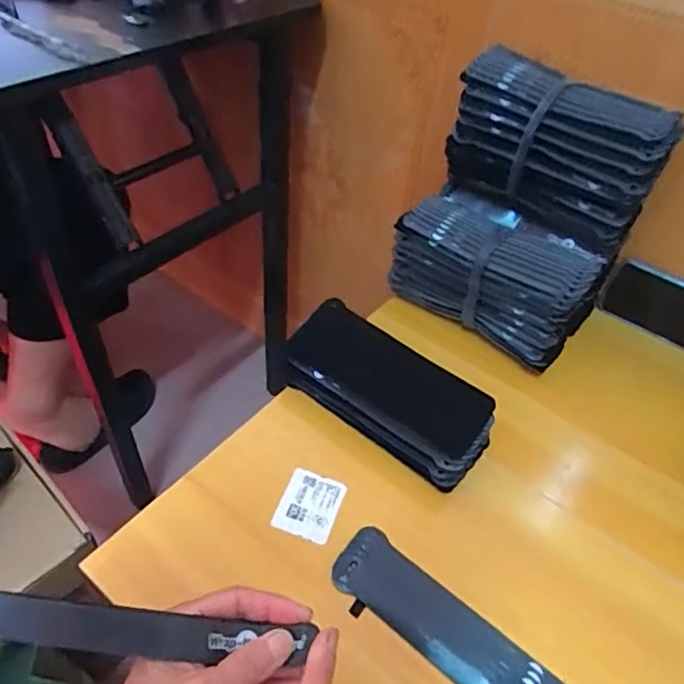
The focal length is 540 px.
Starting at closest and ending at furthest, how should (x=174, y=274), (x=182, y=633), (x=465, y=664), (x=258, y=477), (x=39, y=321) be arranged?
1. (x=182, y=633)
2. (x=465, y=664)
3. (x=258, y=477)
4. (x=39, y=321)
5. (x=174, y=274)

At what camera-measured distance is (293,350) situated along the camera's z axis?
56.6 cm

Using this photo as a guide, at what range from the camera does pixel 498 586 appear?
1.444 feet

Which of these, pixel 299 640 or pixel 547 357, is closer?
pixel 299 640

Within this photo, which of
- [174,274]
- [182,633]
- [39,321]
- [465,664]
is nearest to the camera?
[182,633]

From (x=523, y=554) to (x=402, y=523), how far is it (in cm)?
10.4

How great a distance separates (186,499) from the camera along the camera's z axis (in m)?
0.458

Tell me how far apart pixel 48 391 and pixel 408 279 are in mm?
666

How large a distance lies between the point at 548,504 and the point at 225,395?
0.803 metres

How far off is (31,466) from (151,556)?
0.284m

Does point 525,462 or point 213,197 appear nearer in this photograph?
point 525,462

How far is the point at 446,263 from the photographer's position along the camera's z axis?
0.591 metres

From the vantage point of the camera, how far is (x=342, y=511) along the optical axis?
467mm

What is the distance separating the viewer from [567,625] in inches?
16.48

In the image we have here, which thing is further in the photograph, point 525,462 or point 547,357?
point 547,357

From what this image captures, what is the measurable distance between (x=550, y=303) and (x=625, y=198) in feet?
0.407

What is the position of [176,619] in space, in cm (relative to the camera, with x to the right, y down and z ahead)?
(-8.7, 14.5, 28.6)

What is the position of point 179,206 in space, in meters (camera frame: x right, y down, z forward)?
(-0.239, -0.200, 0.801)

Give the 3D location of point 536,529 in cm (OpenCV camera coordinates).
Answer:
(16.9, 16.3, 47.4)

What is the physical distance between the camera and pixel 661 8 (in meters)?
0.518

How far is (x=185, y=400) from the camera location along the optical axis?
3.785 feet

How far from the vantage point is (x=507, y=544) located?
466mm

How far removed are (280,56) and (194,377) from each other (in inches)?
26.89
